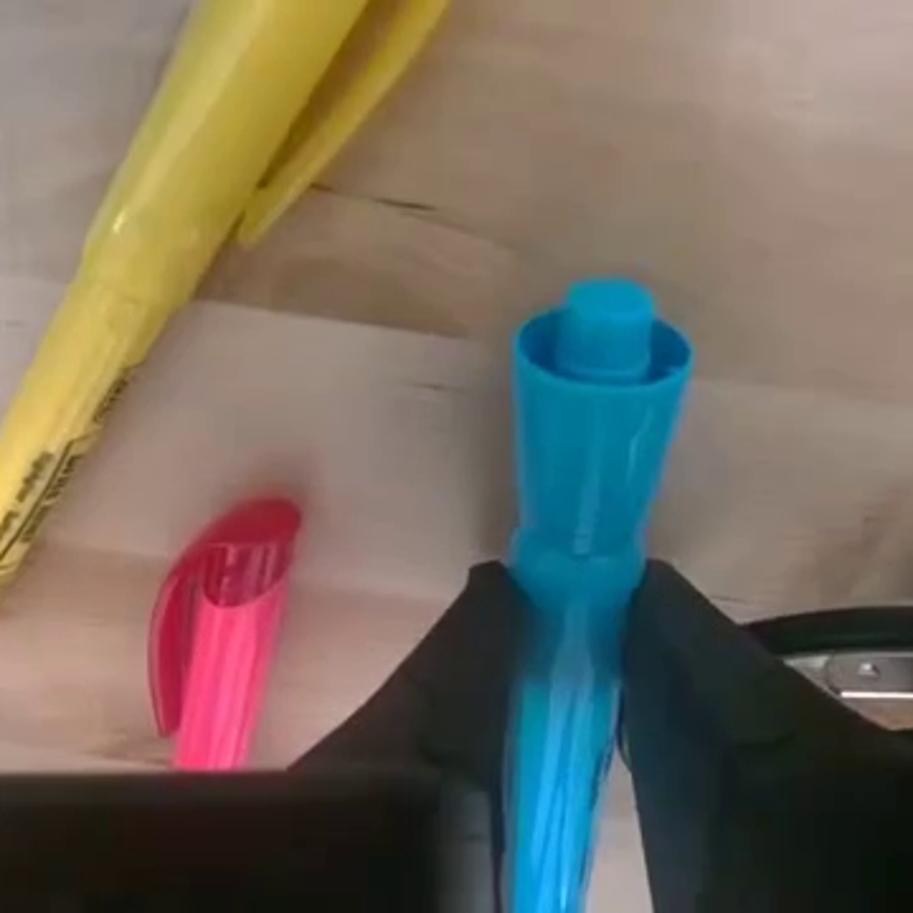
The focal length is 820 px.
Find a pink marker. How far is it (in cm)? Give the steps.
Pixel: (216, 617)
Edge pixels: (153, 616), (271, 642)
Size in pixels = √((271 - 153)² + (642 - 616)²) = 121 px
Physical size ≈ 1.7 cm
Distance from the camera = focal length × physical size / size in pixels = 820 × 1.7 / 121 = 11.5 cm
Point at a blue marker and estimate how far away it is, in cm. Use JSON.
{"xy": [599, 356], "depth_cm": 8.5}
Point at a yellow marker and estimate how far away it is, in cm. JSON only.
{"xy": [254, 51], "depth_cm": 7.0}
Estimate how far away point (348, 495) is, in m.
0.108
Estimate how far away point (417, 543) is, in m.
0.113
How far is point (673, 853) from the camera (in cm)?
7.9
